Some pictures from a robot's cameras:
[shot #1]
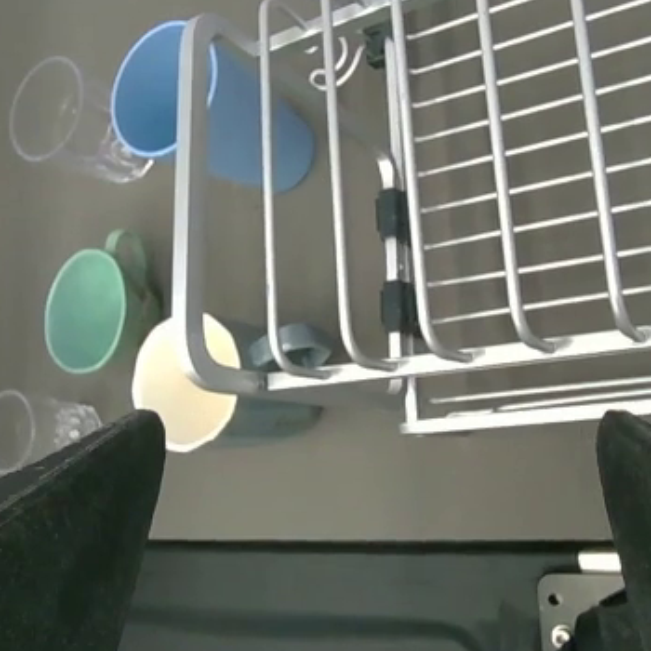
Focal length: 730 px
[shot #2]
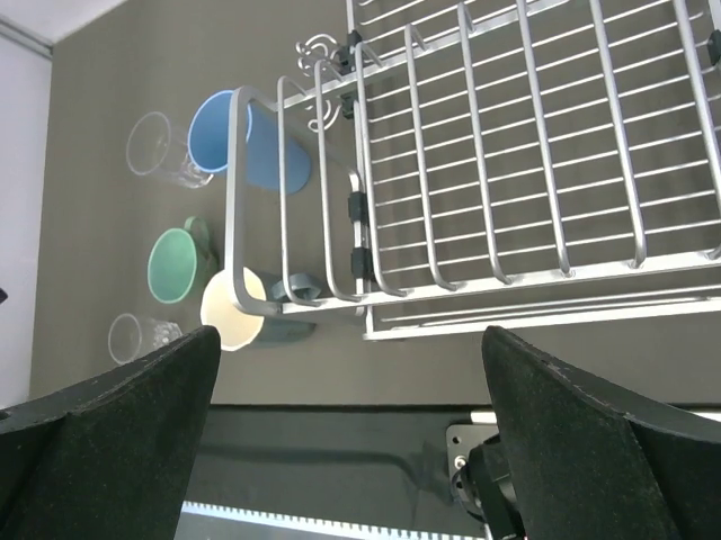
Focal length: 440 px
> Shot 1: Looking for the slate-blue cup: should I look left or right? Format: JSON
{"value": "left"}
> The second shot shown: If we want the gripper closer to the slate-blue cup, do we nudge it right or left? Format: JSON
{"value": "left"}
